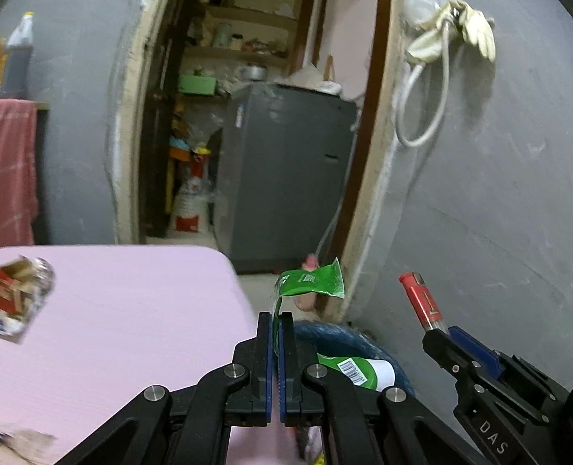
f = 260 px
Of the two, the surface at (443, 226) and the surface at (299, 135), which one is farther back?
the surface at (299, 135)
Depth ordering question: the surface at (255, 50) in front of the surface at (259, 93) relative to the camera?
nope
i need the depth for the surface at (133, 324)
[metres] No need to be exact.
0.19 meters
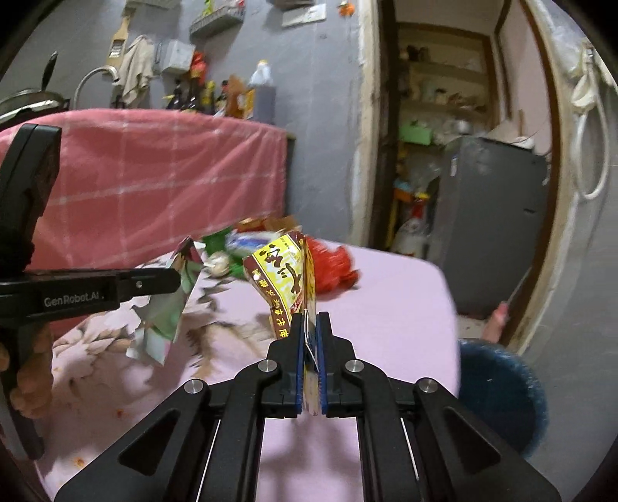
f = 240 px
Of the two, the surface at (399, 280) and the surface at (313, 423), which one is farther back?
the surface at (399, 280)
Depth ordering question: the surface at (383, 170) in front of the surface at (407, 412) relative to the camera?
nope
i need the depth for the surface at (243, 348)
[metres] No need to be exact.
0.19 meters
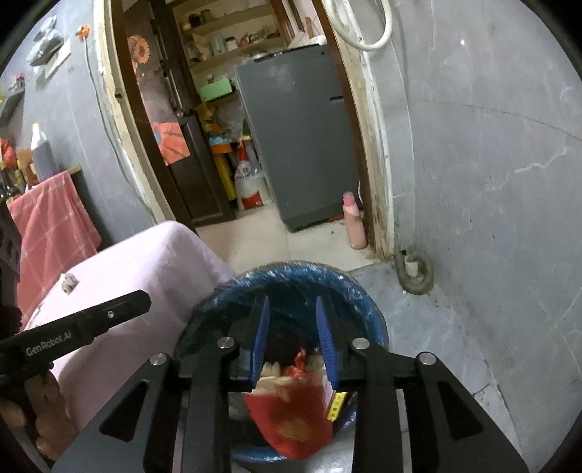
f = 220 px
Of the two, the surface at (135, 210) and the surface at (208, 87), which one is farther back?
the surface at (208, 87)
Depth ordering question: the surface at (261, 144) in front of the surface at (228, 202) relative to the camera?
yep
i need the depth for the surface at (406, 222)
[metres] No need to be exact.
0.71 meters
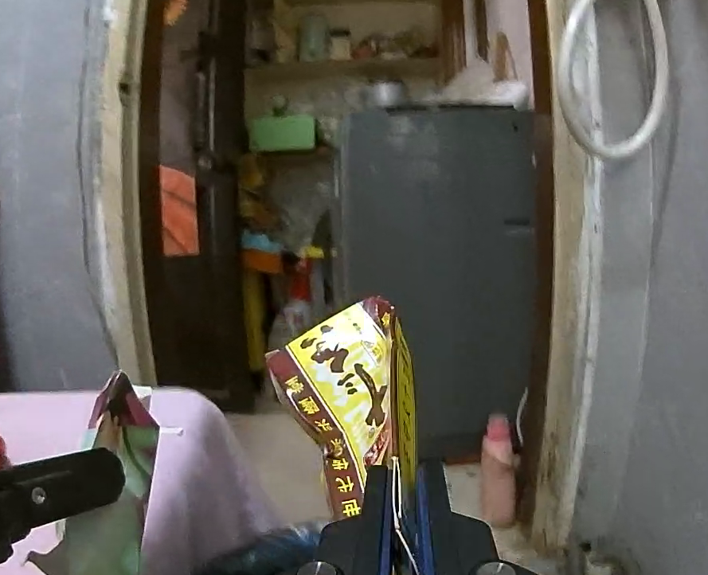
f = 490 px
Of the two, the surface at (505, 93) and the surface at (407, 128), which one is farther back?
the surface at (505, 93)
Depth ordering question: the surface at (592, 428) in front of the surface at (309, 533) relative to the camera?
nope
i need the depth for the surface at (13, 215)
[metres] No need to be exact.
0.67 meters
